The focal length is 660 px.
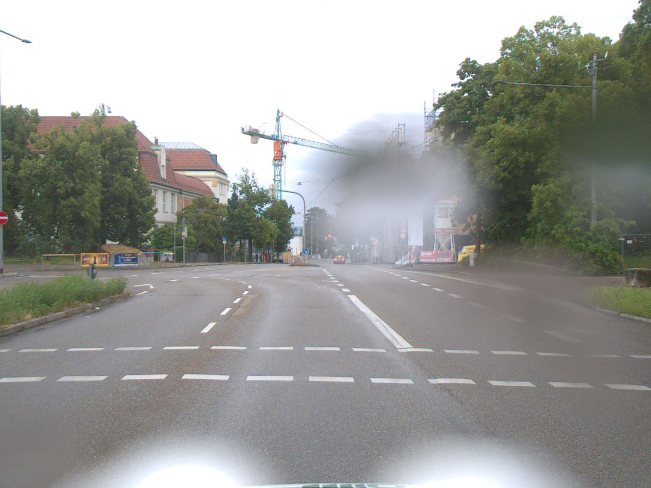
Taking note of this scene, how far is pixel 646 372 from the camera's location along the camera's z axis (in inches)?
334

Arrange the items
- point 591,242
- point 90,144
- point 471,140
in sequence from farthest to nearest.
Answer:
point 90,144, point 471,140, point 591,242

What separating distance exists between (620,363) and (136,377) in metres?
6.49

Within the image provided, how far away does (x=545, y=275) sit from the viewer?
33.3 metres

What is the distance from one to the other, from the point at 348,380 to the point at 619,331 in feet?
24.7

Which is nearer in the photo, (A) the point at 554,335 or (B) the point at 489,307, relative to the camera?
(A) the point at 554,335

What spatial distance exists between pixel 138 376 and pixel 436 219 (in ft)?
216

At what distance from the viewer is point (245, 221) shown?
78.7m

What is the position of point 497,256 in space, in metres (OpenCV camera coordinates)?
(12.14, 0.83, 46.41)

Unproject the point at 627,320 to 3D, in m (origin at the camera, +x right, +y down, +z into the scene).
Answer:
(6.74, 1.63, 14.74)

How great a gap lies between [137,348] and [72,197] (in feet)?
142

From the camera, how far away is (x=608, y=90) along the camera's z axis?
3767cm

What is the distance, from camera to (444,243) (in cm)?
7150

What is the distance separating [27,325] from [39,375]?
471 centimetres

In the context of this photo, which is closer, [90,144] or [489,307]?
[489,307]

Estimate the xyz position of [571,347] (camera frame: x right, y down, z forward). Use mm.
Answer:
(3942, 1579, 10568)

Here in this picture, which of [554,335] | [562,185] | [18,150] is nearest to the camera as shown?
[554,335]

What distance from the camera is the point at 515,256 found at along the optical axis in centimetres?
4199

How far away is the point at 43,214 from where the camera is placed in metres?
49.7

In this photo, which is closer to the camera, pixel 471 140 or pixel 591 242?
pixel 591 242

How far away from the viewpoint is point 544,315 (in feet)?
50.5

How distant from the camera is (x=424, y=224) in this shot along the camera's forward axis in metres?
76.8

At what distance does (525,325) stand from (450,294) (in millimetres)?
7763
